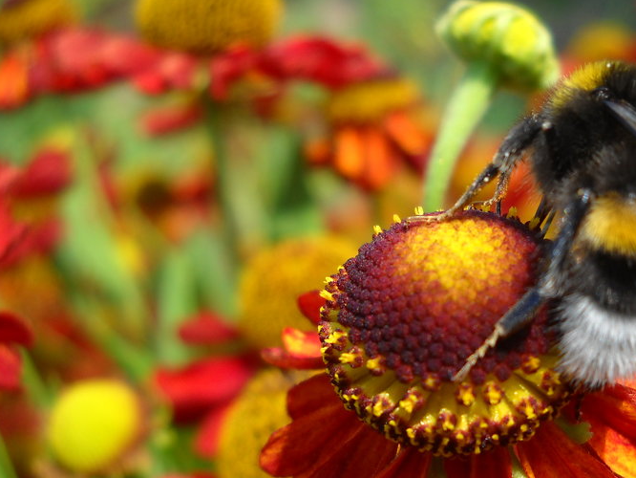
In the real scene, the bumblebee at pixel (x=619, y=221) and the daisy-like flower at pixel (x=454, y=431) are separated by 1.5 cm, point to point.
